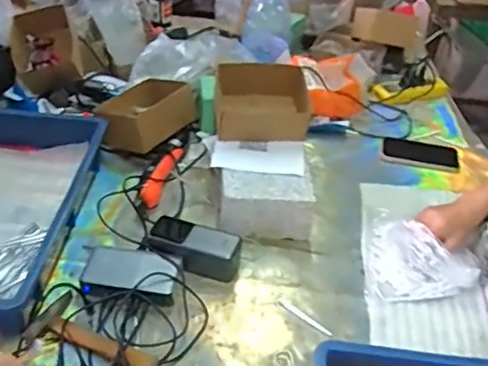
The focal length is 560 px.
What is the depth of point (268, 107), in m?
0.911
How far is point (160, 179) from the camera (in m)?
0.946
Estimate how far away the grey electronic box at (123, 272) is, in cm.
78.1
